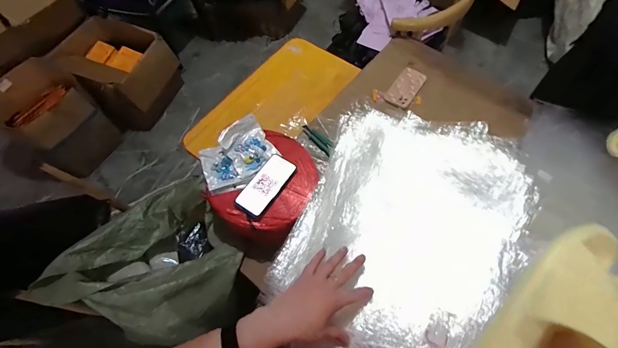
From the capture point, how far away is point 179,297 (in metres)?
0.815

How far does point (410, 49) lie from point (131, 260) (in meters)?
1.134

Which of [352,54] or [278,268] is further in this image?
[352,54]

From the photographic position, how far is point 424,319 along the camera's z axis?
0.501 meters

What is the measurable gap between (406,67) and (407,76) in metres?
0.048

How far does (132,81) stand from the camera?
176.0 centimetres

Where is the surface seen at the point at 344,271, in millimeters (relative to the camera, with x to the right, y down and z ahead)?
(55, 152, 512)

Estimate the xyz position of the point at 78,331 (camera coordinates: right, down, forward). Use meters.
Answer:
(-0.878, 0.599, 1.251)

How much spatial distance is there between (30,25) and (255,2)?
4.106 ft

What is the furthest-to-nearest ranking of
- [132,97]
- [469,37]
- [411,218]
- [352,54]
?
[469,37]
[132,97]
[352,54]
[411,218]

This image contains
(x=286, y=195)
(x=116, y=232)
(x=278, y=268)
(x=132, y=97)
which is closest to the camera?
(x=278, y=268)

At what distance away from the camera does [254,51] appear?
239.3 centimetres

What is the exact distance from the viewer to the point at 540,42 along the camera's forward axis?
2.336 metres

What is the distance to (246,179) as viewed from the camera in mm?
820

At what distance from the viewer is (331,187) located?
0.604m

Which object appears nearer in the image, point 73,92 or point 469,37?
point 73,92

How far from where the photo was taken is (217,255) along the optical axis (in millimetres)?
841

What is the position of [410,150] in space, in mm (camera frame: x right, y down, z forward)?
(194, -45, 632)

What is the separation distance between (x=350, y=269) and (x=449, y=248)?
0.174 metres

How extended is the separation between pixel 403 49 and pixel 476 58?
5.124 feet

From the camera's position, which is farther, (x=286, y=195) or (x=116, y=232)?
(x=116, y=232)

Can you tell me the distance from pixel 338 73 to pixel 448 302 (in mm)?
874

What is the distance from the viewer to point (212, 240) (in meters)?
0.899
